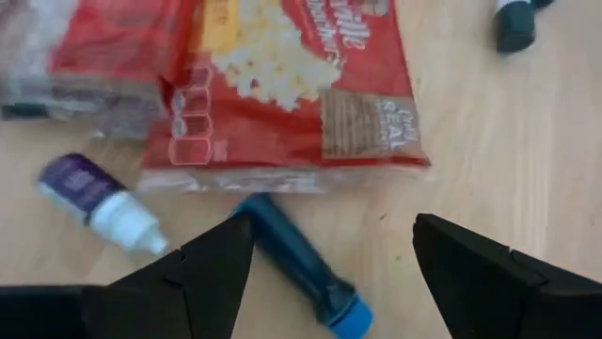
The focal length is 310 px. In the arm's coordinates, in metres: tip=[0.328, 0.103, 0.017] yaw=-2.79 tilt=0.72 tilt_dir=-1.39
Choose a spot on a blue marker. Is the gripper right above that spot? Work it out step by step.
Blue marker: at (296, 268)
Where the gripper would land: (318, 232)
Gap right in the picture ~ -0.011 m
Gap up in the picture ~ -0.015 m
Picture right, in the arm's axes = (cos(yaw), sin(yaw)) = (cos(-2.79), sin(-2.79)) = (-0.939, -0.344)
Picture up, in the arm's axes = (-sin(yaw), cos(yaw)) = (0.344, -0.939)
Move = gap right * picture right + gap up * picture up = -0.011 * (-0.939, -0.344) + (-0.015) * (0.344, -0.939) = (0.005, 0.018) m
Target = tip + move = (0.328, 0.103) + (0.005, 0.018) = (0.333, 0.121) m
Distance to move = sqrt(0.005**2 + 0.018**2) = 0.019 m
Lined up (within 0.02 m)? 0.019 < 0.02, so yes
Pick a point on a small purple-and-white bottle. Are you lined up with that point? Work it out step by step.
Small purple-and-white bottle: at (99, 203)
Where the gripper would land: (318, 232)
Gap right in the picture ~ -0.081 m
Gap up in the picture ~ 0.005 m
Picture right, in the arm's axes = (cos(yaw), sin(yaw)) = (cos(-2.79), sin(-2.79)) = (-0.939, -0.344)
Picture up, in the arm's axes = (-sin(yaw), cos(yaw)) = (0.344, -0.939)
Move = gap right * picture right + gap up * picture up = -0.081 * (-0.939, -0.344) + 0.005 * (0.344, -0.939) = (0.078, 0.023) m
Target = tip + move = (0.328, 0.103) + (0.078, 0.023) = (0.406, 0.126) m
Distance to move = sqrt(0.078**2 + 0.023**2) = 0.081 m
Lined up (within 0.02 m)? 0.081 >= 0.02, so no
